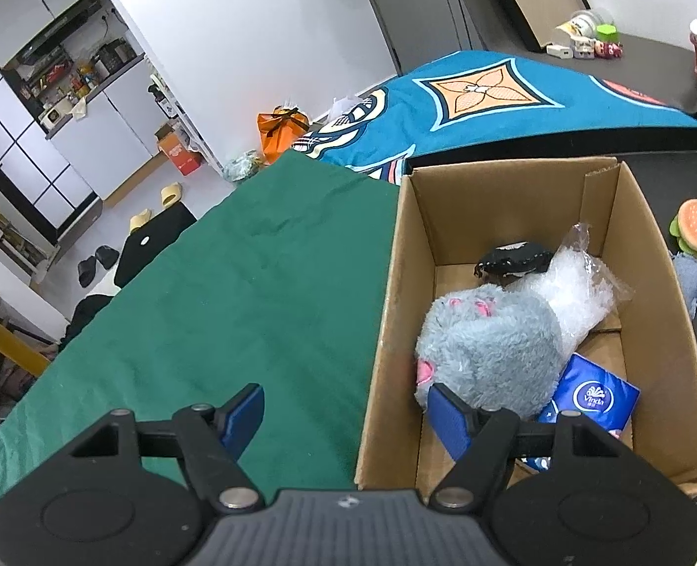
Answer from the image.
The spot at <520, 380>: more than 40 cm from the lens or not?
no
what depth is the spot at <261, 72> at
I need it in centimeters. Digits only.
130.4
Looking at this photo, is the spot at <58, 130> or the spot at <612, 52> farther from where the picture was taken?
spot at <58, 130>
